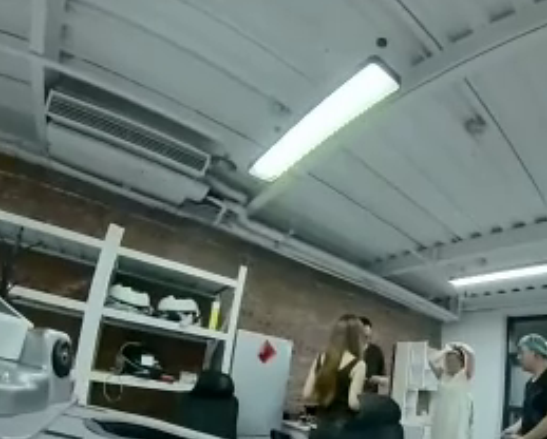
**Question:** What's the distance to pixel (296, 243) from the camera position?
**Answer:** 3.39 metres

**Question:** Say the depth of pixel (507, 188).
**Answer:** 2.25 metres

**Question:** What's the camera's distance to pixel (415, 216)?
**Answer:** 3.04 metres

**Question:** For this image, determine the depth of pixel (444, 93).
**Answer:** 1.83 metres

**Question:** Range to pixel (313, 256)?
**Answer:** 3.52 metres

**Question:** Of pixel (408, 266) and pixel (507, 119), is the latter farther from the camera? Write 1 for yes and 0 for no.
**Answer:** 0

